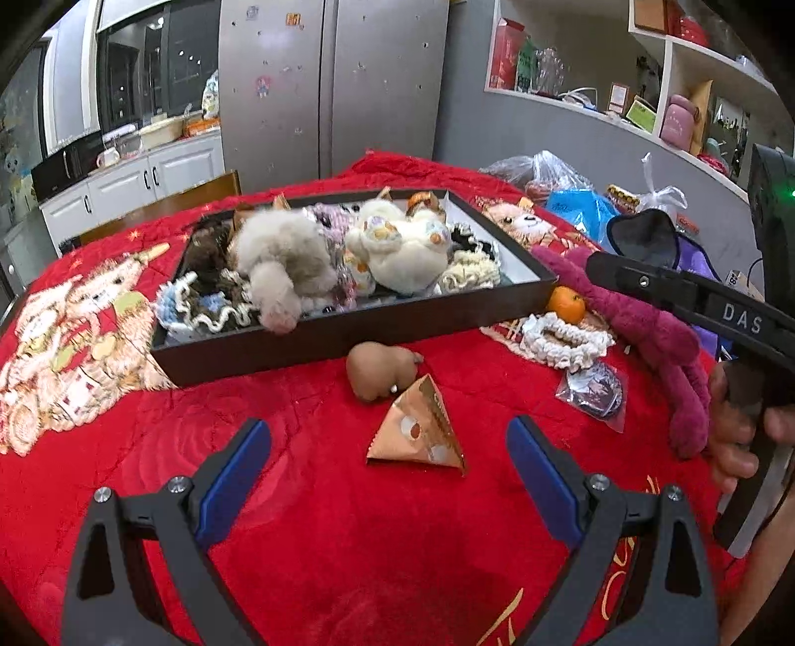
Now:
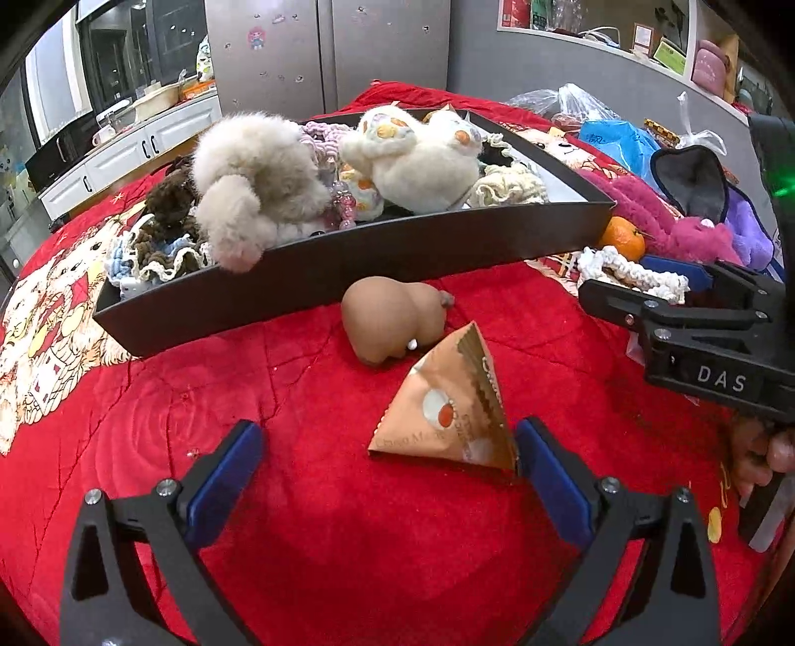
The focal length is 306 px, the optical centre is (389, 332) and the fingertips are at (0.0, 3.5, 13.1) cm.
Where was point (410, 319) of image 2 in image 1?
[393, 372]
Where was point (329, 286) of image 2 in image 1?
[335, 346]
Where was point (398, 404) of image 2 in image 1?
[385, 426]
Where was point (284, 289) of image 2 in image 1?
[305, 346]
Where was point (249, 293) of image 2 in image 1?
[280, 347]
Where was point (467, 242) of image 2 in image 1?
[435, 317]
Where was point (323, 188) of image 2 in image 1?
[333, 271]
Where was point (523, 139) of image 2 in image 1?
[492, 218]
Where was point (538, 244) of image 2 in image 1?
[491, 314]
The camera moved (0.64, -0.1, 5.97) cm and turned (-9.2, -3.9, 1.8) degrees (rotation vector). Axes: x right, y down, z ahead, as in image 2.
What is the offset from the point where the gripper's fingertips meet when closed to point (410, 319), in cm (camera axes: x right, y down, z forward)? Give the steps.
Match in image 1: (393, 372)
Lens distortion: small
Without the rotation = (393, 372) rotated by (9.2, 3.9, -1.8) degrees = (414, 322)
Shift in x = 414 - 410 = 4 px, too small to triangulate
Depth ~ 11.3 cm
Right of the camera = (x - centre x) * depth / focal length = (410 - 389) * 11.3 / 306 = 0.8 cm
Down from the camera = (y - centre y) * depth / focal length = (319 - 332) * 11.3 / 306 = -0.5 cm
Offset = (right, down, depth) - fingertips = (0.8, -0.5, 11.3) - (0.0, 3.5, 13.1) = (0.8, -4.0, -1.8) cm
Would the fingertips close on that exact spot? no
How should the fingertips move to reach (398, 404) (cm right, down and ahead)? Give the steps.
Match in image 1: (385, 426)
Lens distortion: too large to triangulate
Depth ~ 9.3 cm
Right of the camera = (x - centre x) * depth / focal length = (398 - 389) * 9.3 / 306 = 0.3 cm
Down from the camera = (y - centre y) * depth / focal length = (404 - 332) * 9.3 / 306 = 2.2 cm
Offset = (right, down, depth) - fingertips = (0.3, 2.2, 9.3) - (0.0, 3.5, 13.1) = (0.3, -1.3, -3.8) cm
Would the fingertips close on that exact spot? no
